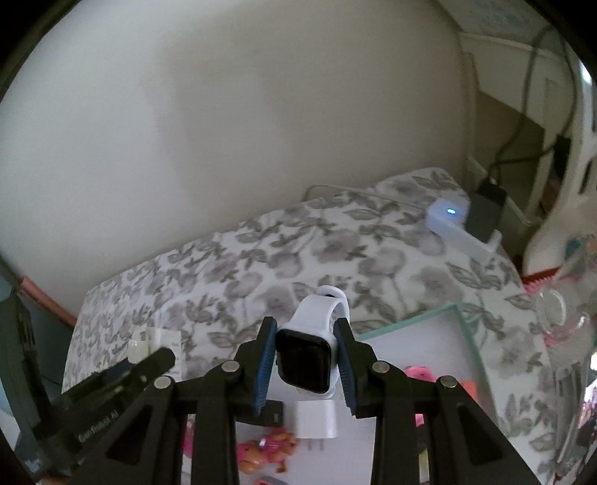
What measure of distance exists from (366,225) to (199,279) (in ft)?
1.03

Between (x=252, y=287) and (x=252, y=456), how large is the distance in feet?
0.80

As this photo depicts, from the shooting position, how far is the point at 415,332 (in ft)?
0.75

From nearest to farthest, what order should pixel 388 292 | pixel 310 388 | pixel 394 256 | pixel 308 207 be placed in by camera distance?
pixel 310 388, pixel 388 292, pixel 394 256, pixel 308 207

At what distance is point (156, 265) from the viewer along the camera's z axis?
1.662 ft

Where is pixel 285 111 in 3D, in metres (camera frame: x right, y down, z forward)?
(-0.028, -0.258, 0.329)

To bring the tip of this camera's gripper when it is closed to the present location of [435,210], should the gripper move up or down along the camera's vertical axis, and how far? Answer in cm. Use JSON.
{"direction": "up", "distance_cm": 11.1}

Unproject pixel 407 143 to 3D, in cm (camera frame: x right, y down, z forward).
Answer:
(20.2, -23.1, 36.6)

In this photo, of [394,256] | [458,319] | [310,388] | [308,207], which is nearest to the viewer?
[310,388]

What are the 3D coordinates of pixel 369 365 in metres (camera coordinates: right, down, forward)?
(0.027, 0.040, 0.081)

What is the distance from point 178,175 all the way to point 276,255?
0.27 meters

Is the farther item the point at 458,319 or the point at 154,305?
the point at 154,305

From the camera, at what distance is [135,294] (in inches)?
18.72

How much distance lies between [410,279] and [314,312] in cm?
20.4

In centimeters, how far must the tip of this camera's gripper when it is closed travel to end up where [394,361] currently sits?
15.1

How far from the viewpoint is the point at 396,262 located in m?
0.29

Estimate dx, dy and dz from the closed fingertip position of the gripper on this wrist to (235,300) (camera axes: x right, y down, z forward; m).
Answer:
(-0.106, 0.021, 0.218)

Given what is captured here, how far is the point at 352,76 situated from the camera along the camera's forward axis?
0.28 m

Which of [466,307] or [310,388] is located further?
[466,307]

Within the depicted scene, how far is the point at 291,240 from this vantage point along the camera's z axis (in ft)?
1.25

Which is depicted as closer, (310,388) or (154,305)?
(310,388)

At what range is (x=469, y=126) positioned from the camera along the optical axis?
1.007 feet

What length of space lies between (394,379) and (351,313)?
207 mm

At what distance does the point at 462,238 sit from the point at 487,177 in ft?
0.31

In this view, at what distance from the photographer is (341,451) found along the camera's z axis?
0.582 feet

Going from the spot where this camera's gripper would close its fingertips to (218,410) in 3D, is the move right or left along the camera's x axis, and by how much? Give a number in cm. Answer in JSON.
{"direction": "left", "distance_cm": 2.7}

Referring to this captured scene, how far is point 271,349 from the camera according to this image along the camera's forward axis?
101mm
